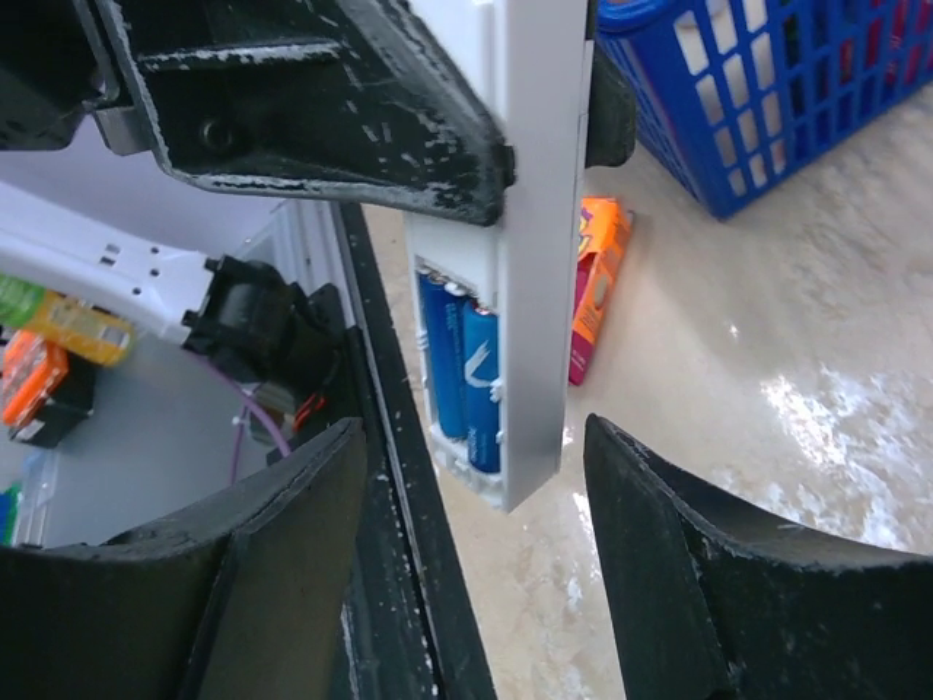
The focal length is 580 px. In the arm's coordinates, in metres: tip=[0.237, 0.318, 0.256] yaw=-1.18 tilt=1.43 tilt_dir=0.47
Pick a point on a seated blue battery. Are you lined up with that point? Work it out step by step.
Seated blue battery: at (442, 306)
Spot straight below the gripper: (472, 427)
Error right in the picture: about 0.015 m (as if seen from straight overhead; perspective puts the point's pixel left of the landing spot)
Error up in the picture: about 0.008 m
Picture right, in the arm's axes = (cos(yaw), sin(yaw)) = (cos(-1.18), sin(-1.18)) = (0.381, -0.925)
Picture up, in the arm's axes = (-sin(yaw), cos(yaw)) = (0.925, 0.381)
Move = error right * picture right + error up * picture up = 0.015 * (0.381, -0.925) + 0.008 * (0.925, 0.381) = (0.013, -0.011) m
New position = tip + move = (0.237, 0.318) + (0.013, -0.011) = (0.250, 0.307) m
Length of the move = sqrt(0.013^2 + (-0.011)^2) = 0.017 m
Lined up (within 0.02 m)? 0.017 < 0.02, so yes
